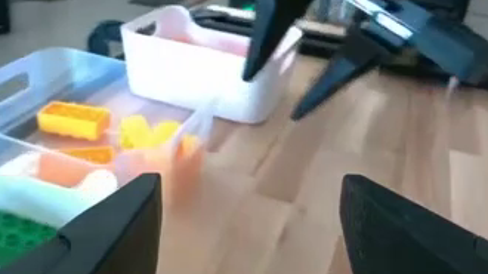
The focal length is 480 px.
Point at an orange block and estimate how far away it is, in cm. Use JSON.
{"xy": [67, 119], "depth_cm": 48.2}
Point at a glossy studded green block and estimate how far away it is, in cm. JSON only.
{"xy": [0, 236], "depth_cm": 33.4}
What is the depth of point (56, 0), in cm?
401.9
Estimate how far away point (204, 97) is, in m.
0.553
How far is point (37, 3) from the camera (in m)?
3.944
